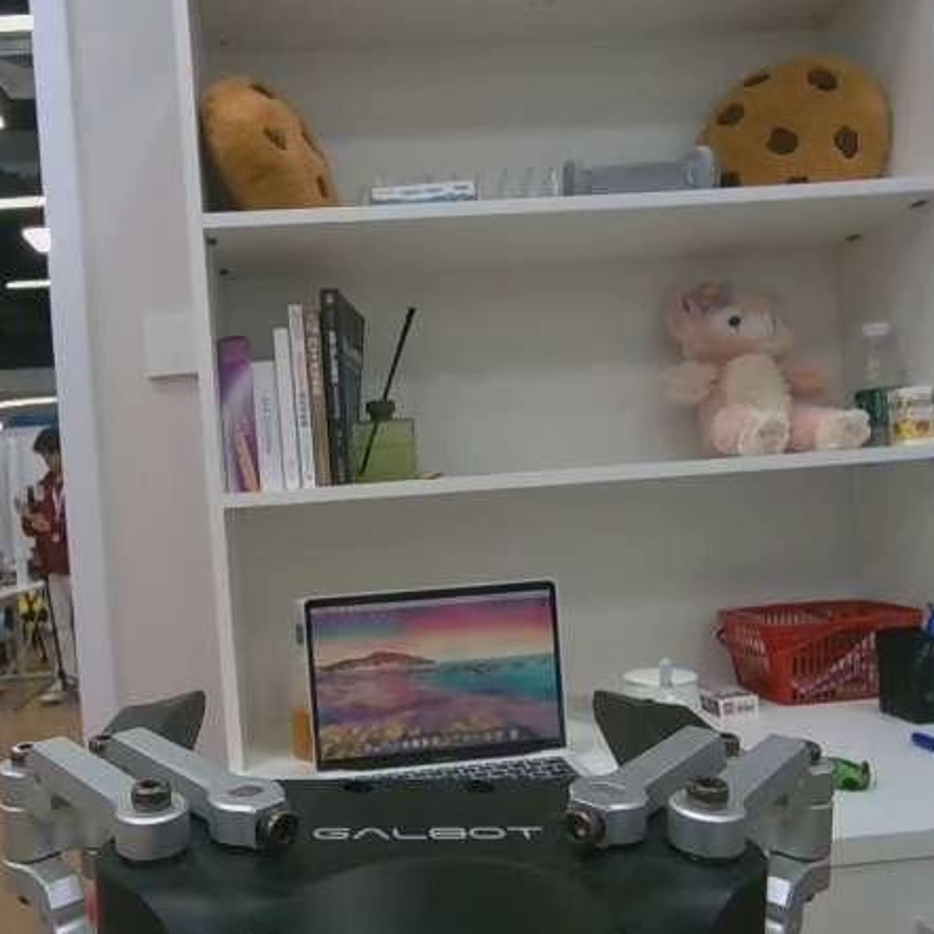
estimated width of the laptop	0.20 meters
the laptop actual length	0.30 meters
